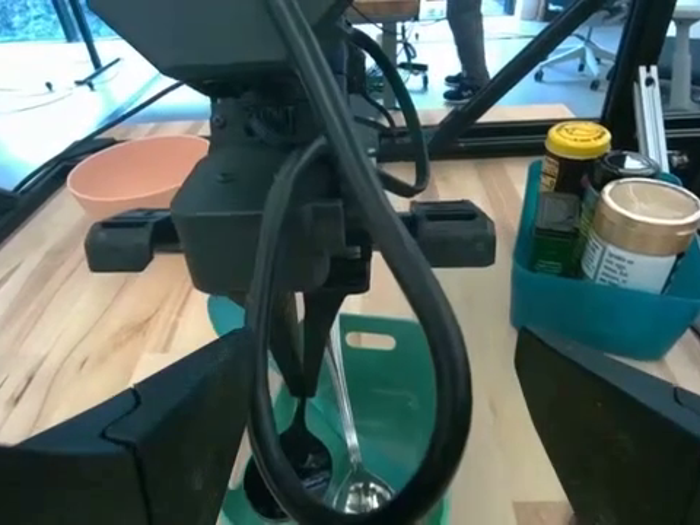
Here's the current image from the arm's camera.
(1) Can you tell me whether pixel x=374, y=393 or pixel x=40, y=114 is closer to the camera? Use a full sentence.
Solution: Comparing pixel x=374, y=393 with pixel x=40, y=114, the nearer to the camera is pixel x=374, y=393.
(2) What's the range from the camera to pixel x=2, y=129? I need it in centimetres. Use a full sentence.
Solution: Pixel x=2, y=129 has a depth from the camera of 335 cm.
(3) whats closer to the camera pixel x=661, y=261 or pixel x=6, y=391
Use a full sentence.
Solution: Between pixel x=661, y=261 and pixel x=6, y=391, the one more in the foreground is pixel x=661, y=261.
